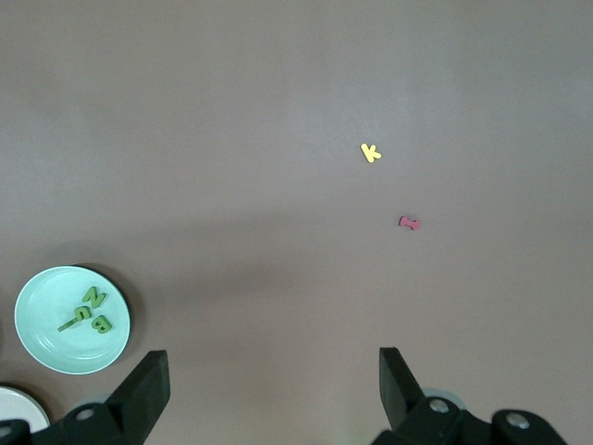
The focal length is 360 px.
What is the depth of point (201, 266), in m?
0.63
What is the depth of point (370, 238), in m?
0.62
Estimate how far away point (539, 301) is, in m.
0.64
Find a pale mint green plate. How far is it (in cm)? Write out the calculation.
Position in the image: (77, 349)
Edges: (72, 266), (72, 374)
Size in pixels = 374 - 266 = 108 px
Actual size ≈ 19.4 cm
Distance = focal length * actual size / size in pixels = 360 * 19.4 / 108 = 64.7 cm
